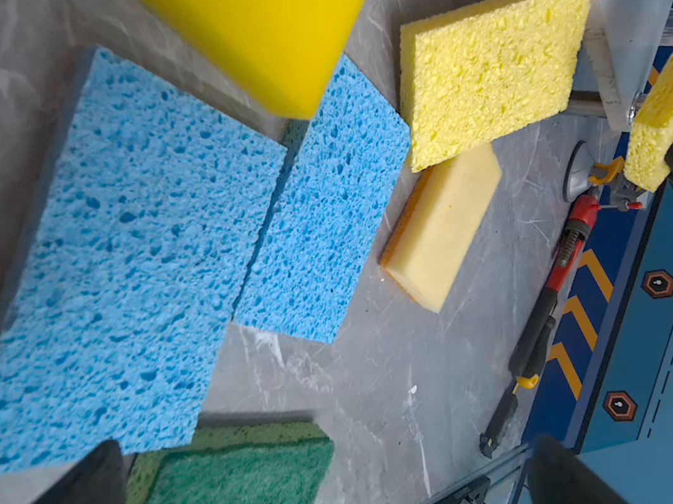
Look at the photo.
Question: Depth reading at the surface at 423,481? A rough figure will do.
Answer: The surface at 423,481 sits about 44 centimetres away.

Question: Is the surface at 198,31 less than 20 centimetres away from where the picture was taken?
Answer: Yes

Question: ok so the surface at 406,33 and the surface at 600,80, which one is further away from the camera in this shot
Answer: Farther: the surface at 600,80

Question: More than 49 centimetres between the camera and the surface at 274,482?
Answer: No

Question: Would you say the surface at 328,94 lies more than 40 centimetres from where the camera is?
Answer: No

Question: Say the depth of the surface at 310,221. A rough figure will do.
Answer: 19 centimetres, roughly.

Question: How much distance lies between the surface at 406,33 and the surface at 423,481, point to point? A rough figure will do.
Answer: That's roughly 40 centimetres.

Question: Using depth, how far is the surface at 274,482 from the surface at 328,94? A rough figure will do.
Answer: Around 18 centimetres.

